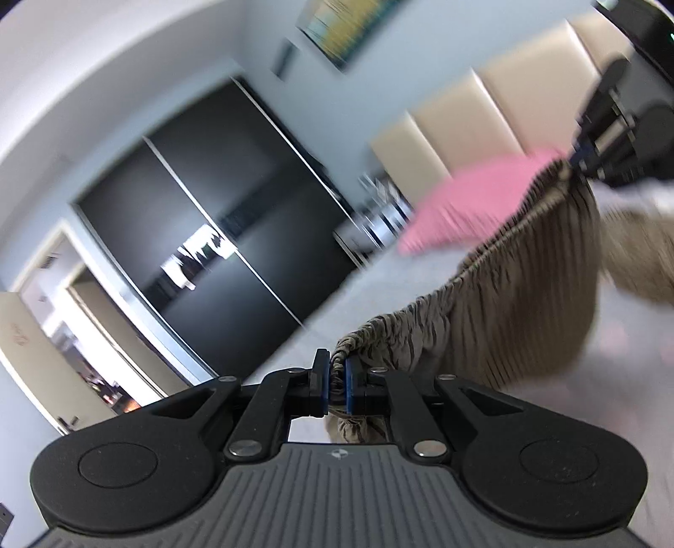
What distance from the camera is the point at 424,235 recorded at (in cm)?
113.7

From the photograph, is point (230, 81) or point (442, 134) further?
point (230, 81)

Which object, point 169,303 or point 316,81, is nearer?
point 316,81

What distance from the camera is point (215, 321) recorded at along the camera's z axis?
83.60 inches

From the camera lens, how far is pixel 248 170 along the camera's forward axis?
2166 millimetres

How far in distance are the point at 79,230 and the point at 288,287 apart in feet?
5.66

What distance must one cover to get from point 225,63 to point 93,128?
3.866 feet

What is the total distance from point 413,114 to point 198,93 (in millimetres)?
1796

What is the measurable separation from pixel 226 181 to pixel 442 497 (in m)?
2.37

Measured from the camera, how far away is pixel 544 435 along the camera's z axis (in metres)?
0.06

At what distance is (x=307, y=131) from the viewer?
199.1cm

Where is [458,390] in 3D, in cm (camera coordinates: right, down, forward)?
(3.4, 3.2, 8.5)

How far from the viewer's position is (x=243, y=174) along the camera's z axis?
2.16m

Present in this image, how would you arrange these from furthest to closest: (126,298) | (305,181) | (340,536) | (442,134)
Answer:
(305,181) → (126,298) → (442,134) → (340,536)

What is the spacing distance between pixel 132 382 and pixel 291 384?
340.7 cm

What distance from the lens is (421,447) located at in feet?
0.20

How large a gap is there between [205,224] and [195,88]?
1143 millimetres

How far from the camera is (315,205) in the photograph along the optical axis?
238.3 cm

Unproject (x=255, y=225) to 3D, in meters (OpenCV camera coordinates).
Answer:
(-0.647, -0.412, 2.211)

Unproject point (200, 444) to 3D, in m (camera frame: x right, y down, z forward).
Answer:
(-0.032, 0.036, 0.059)

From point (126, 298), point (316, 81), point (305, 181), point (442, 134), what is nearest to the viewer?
point (442, 134)

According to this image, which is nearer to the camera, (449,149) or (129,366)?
(449,149)

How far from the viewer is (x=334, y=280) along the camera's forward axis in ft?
8.01
